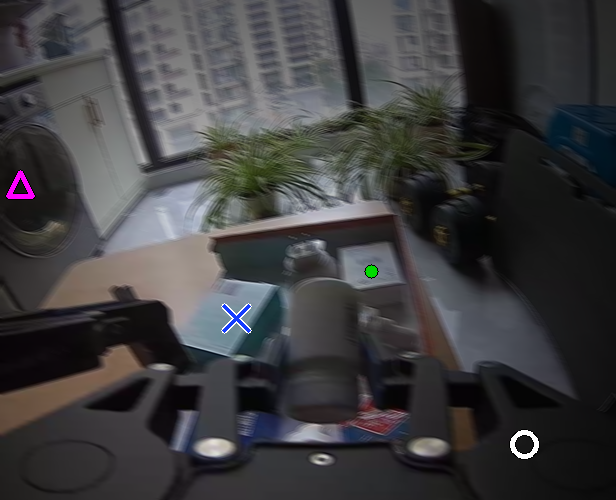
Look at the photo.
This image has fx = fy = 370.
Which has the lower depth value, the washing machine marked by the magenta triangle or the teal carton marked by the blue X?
the teal carton

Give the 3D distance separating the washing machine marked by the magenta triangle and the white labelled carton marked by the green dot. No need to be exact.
1.27 metres

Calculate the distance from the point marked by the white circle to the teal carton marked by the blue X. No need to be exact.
0.31 metres

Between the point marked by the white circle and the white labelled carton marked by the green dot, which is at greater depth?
the white labelled carton marked by the green dot

